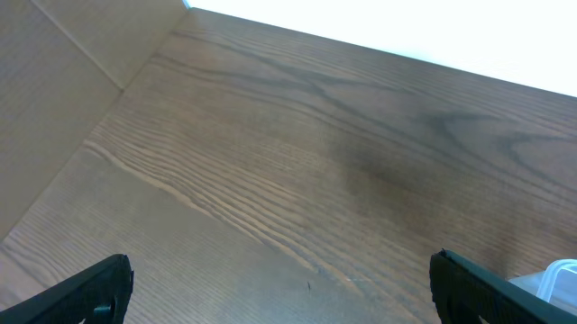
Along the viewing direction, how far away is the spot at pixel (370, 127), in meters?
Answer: 0.422 meters
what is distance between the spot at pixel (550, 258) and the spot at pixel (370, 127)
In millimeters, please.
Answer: 254 millimeters
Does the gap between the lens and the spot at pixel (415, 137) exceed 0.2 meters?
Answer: Yes
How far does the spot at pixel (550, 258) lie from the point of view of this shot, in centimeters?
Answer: 31.9 centimeters
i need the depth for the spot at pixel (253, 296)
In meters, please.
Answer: 0.356 meters
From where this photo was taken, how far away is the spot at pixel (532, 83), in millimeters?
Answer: 402 millimeters
